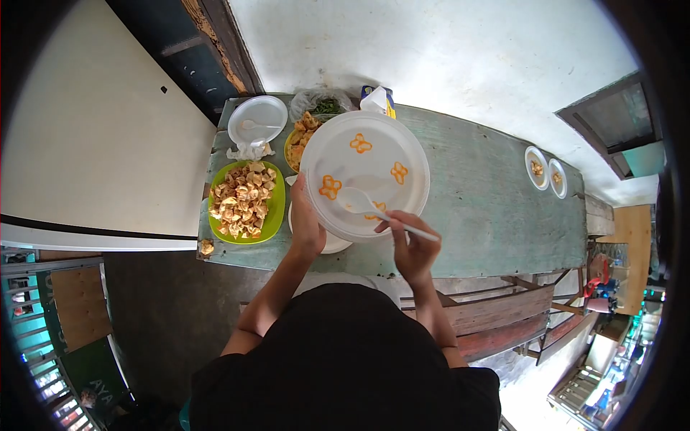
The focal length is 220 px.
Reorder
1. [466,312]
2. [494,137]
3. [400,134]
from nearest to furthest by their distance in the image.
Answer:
[400,134], [494,137], [466,312]

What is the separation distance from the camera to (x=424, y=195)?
1.113 feet

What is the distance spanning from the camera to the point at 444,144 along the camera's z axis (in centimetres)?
67.9

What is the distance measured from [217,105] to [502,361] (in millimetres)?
2803

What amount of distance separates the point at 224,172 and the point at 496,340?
4.929 feet

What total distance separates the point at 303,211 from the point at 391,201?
0.149m

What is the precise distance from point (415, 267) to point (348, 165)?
187 millimetres

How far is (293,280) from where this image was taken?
0.336m

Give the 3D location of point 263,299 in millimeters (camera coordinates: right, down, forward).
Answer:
(-119, 126, 331)

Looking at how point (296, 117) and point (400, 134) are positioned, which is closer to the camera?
point (400, 134)

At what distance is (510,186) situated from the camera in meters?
0.682

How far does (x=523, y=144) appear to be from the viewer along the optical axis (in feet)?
2.219

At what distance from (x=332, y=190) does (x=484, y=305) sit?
1.025 m

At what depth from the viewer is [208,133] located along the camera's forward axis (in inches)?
28.71

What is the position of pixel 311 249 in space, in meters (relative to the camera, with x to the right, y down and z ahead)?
(-0.035, 0.040, 0.312)

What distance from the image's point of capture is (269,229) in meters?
0.614

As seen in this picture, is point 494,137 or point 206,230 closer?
point 206,230

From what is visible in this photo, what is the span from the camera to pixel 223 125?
641 mm

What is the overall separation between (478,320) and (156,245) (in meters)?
1.420

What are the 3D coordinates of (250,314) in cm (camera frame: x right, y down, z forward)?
(-14.6, 15.7, 33.2)

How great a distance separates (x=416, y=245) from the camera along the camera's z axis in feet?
0.902

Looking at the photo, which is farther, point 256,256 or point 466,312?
point 466,312

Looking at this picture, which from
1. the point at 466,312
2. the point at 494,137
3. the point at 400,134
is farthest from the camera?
the point at 466,312
